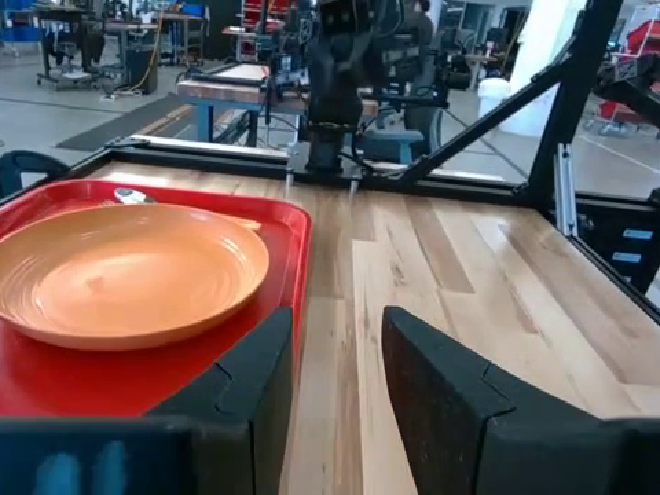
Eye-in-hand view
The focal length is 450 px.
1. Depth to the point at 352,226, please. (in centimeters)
61.8 centimeters
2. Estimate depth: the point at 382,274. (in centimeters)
50.5 centimeters
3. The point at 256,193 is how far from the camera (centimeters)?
69.3 centimeters
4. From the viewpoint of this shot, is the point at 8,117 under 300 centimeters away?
No
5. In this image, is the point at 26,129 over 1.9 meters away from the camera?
Yes
